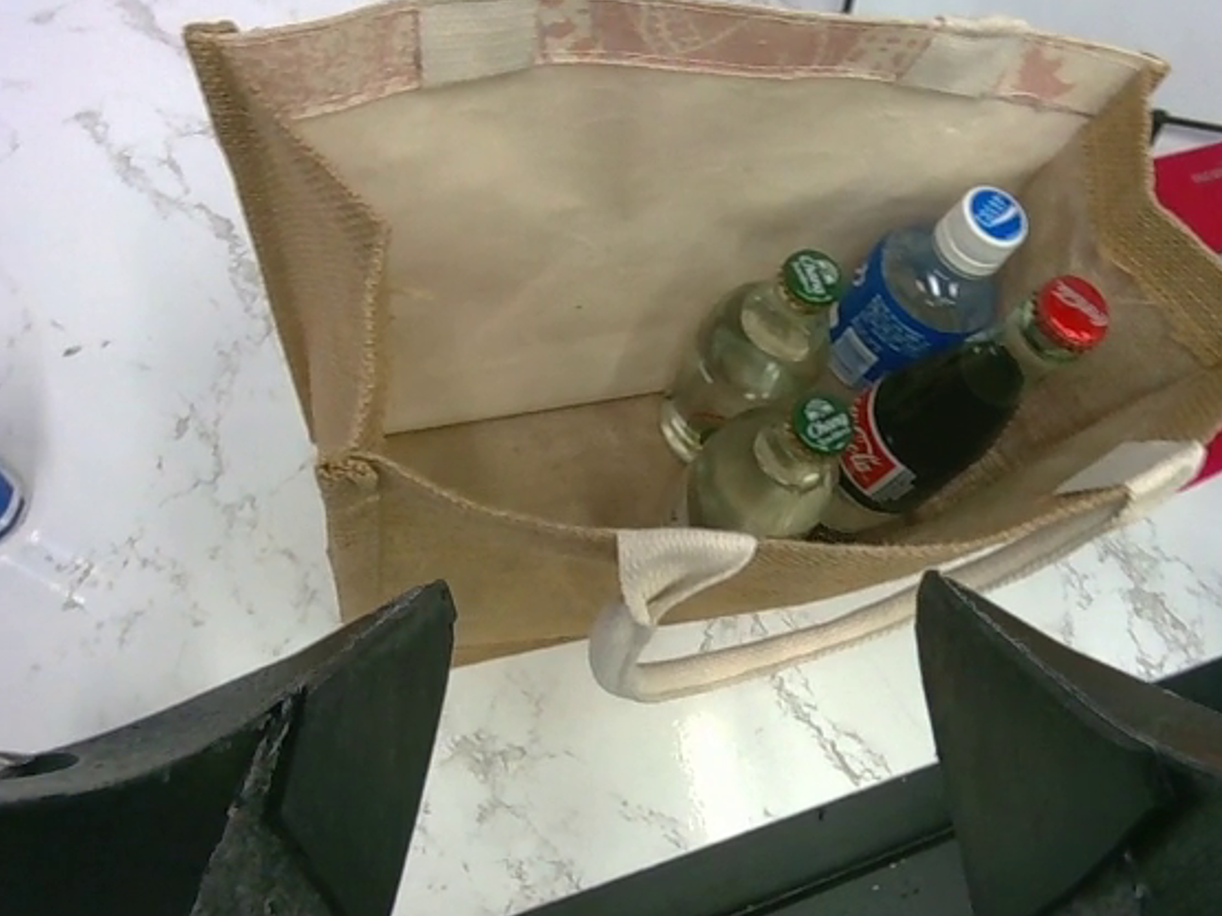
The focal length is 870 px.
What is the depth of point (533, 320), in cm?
42.3
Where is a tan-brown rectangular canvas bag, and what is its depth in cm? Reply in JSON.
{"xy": [509, 188], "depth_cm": 33.1}
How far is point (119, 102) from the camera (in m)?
0.48
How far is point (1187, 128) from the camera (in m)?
0.71
